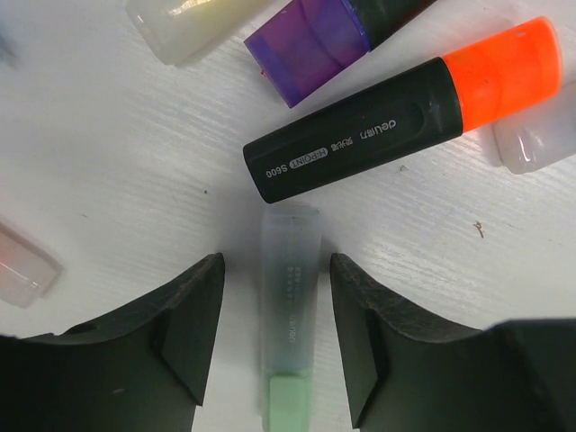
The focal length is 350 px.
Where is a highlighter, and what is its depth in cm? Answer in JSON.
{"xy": [466, 89], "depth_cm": 10.9}
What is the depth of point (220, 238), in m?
0.146
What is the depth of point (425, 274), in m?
0.150
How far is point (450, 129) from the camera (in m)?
0.114
